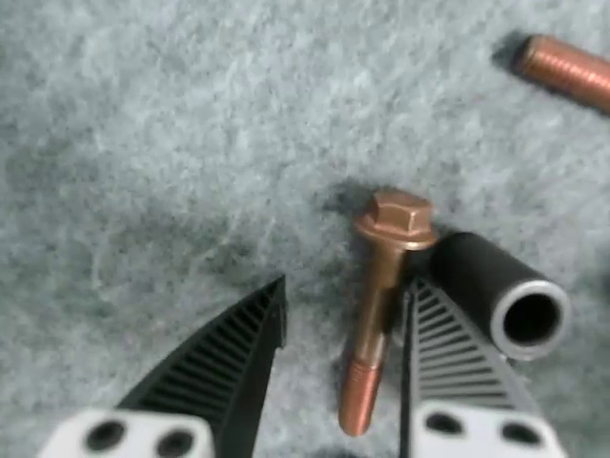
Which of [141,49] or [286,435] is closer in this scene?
[141,49]

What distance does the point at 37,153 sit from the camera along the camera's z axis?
10.1 centimetres

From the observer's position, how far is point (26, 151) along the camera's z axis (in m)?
0.101

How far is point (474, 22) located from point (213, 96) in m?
0.056

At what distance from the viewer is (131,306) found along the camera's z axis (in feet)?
0.371

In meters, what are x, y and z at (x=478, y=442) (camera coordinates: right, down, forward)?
(0.028, 0.034, 0.069)

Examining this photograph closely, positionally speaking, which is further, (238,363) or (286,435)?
(286,435)

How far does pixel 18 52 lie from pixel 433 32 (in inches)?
3.51

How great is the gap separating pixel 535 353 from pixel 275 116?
6.9 centimetres

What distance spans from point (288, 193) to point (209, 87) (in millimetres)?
29

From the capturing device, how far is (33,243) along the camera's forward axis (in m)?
0.109

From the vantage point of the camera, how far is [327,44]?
8.9 centimetres

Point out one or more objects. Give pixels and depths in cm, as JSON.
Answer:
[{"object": "copper hex-head bolt", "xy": [380, 302], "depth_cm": 10.1}]

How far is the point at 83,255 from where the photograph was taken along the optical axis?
10.9cm

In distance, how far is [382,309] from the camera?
10.1 cm

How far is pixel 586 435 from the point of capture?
11.6 cm

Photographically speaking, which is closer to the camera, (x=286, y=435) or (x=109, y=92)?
(x=109, y=92)

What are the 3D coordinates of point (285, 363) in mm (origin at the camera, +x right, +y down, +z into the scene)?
(-5, 36, 116)
